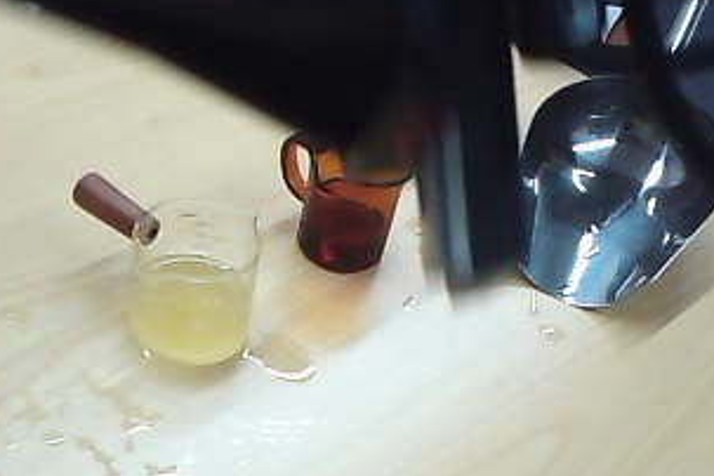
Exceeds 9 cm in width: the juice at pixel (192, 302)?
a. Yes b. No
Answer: b
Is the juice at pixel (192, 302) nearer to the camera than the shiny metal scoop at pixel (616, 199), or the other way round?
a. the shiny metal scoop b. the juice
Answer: b
